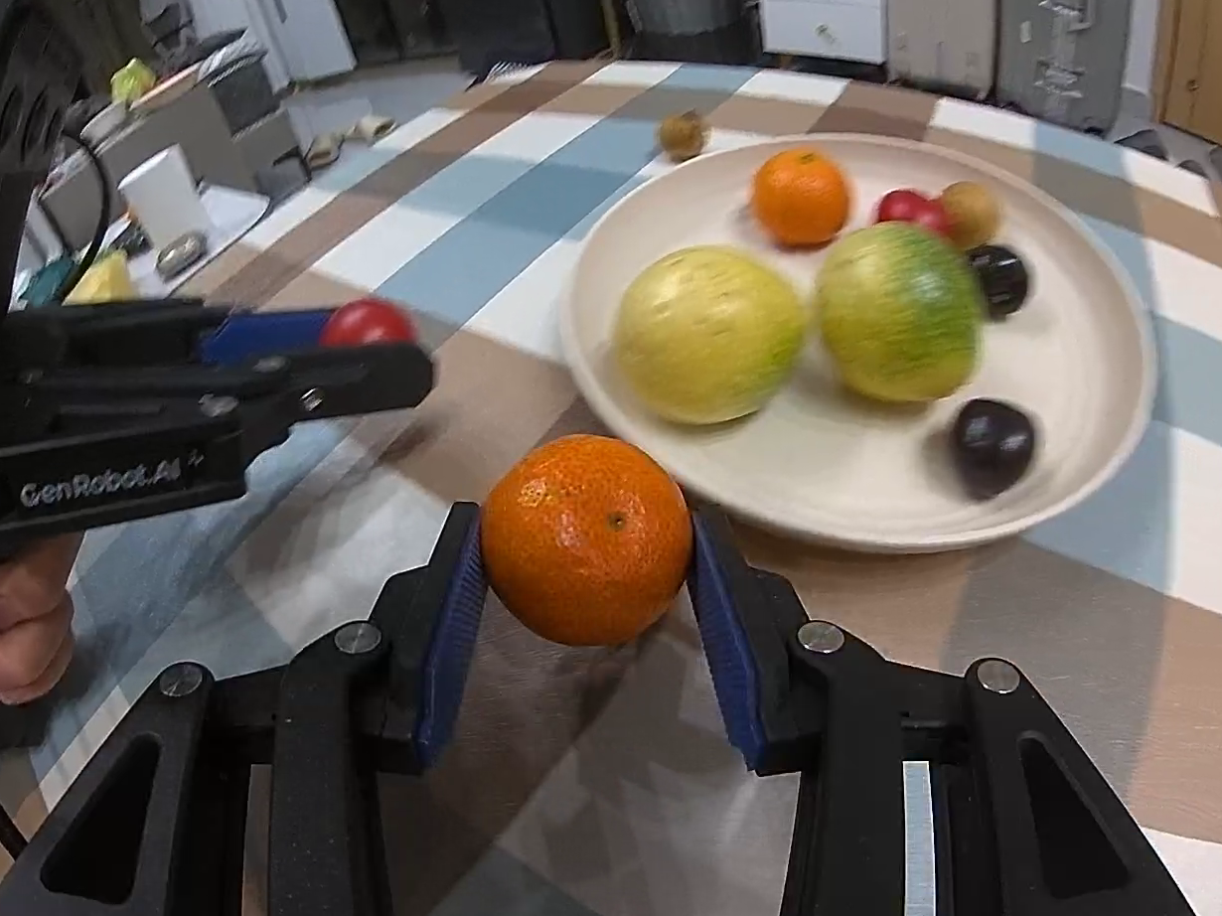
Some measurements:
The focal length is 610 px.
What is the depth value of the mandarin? 10.1 centimeters.
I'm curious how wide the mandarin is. 4.0 centimeters.
